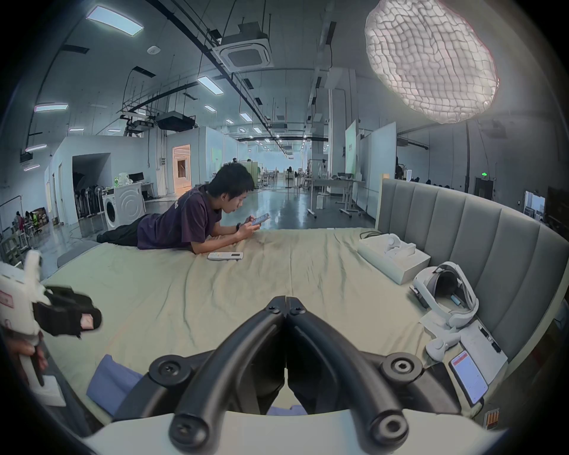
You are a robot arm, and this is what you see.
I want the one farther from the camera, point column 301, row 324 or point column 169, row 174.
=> Point column 169, row 174.
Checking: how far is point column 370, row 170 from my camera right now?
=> 3.11 meters.
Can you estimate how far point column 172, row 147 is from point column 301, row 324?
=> 8.48 meters.
